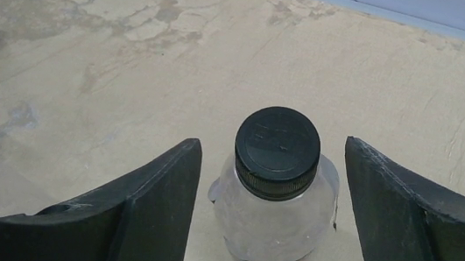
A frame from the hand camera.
Q1. Before I do anything, I need to know how wide the black cap is. (in inches)
A1. 1.1

Q2. how far away is the bottle from the camera in this shot
(in inches)
A2. 4.8

Q3. Camera distance of the black cap in inches?
A3. 4.6

